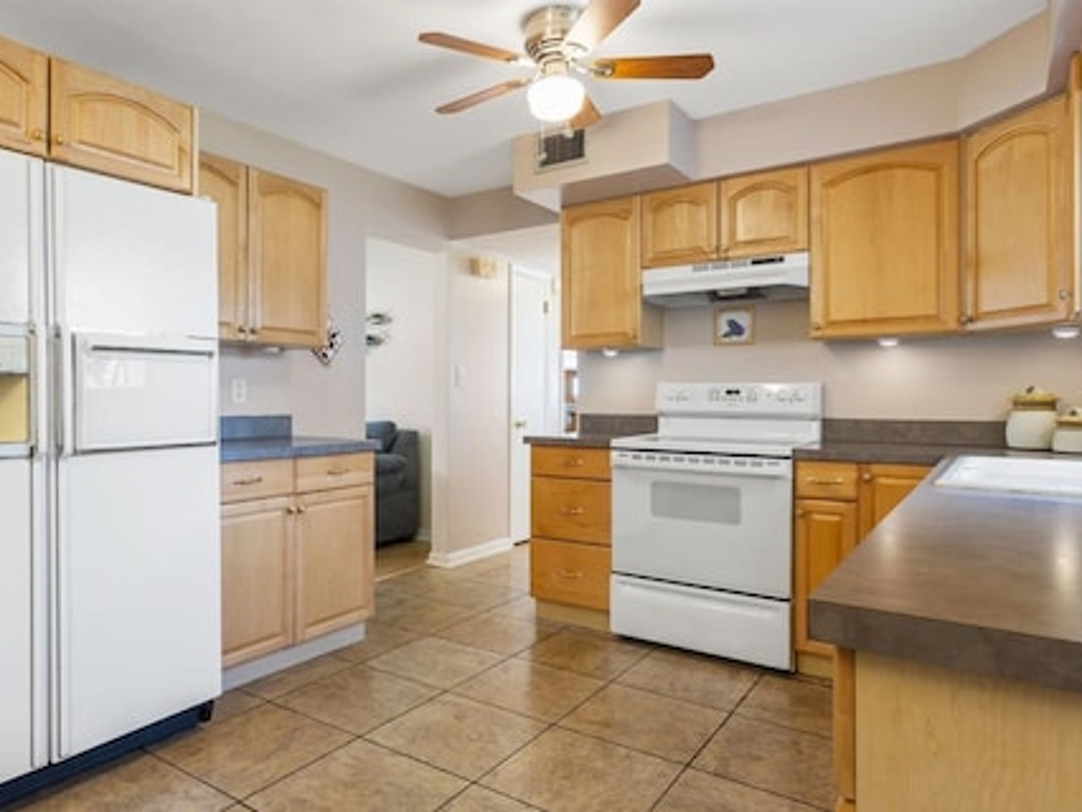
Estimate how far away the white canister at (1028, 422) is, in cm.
286.3
